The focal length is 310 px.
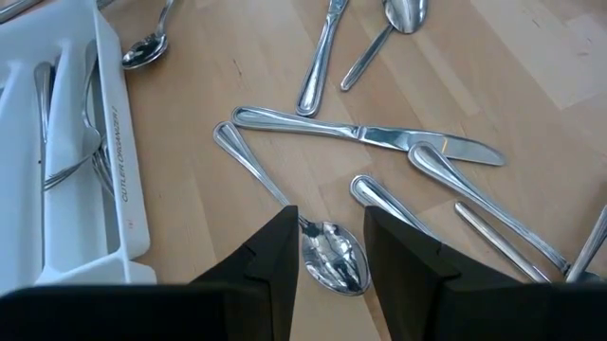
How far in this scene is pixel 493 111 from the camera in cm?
23.9

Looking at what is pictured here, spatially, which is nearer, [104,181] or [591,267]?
[591,267]

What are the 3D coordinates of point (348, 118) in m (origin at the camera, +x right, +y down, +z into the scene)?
(0.039, -0.044, 0.258)

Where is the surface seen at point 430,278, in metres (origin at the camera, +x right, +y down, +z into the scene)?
(0.026, 0.022, 0.063)

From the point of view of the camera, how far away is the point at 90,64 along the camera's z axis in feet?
1.03

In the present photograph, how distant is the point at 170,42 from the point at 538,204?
1.173 feet

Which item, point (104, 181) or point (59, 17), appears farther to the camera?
point (59, 17)

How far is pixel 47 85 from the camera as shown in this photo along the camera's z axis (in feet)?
1.03

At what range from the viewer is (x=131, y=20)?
346mm

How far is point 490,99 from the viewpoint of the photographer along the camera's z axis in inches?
9.56

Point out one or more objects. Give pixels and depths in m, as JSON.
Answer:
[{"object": "table knife", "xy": [369, 134], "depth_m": 0.247}, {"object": "spoon bowl", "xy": [331, 258], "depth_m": 0.205}]

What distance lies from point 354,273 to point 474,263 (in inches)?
5.67

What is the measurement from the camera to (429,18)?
0.28 m

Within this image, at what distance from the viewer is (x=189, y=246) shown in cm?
24.4

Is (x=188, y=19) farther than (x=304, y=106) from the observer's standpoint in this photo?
Yes

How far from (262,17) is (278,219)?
11.05 inches

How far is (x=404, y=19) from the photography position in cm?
27.8

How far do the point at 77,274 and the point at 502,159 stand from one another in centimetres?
30.6
